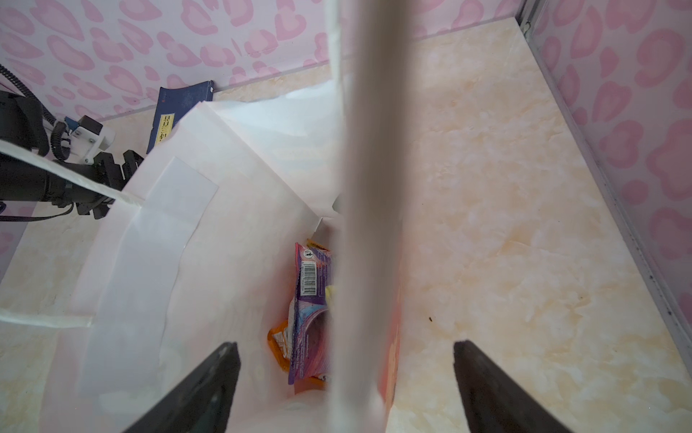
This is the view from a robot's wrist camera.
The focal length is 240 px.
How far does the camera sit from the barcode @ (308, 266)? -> around 27.4cm
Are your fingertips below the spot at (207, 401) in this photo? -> no
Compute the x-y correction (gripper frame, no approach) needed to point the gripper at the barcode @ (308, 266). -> 3.7cm to the left, 8.3cm down
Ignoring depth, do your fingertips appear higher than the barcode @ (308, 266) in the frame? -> no
